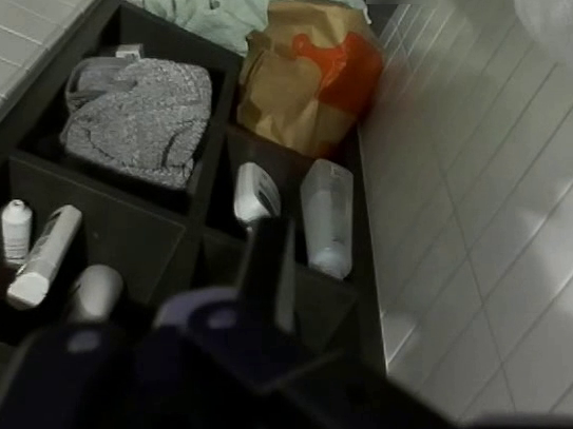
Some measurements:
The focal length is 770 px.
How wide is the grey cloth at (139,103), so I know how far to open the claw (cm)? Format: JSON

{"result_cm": 17.0}

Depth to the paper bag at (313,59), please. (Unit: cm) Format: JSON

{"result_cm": 110.9}

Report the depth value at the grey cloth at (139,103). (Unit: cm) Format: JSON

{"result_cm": 93.8}

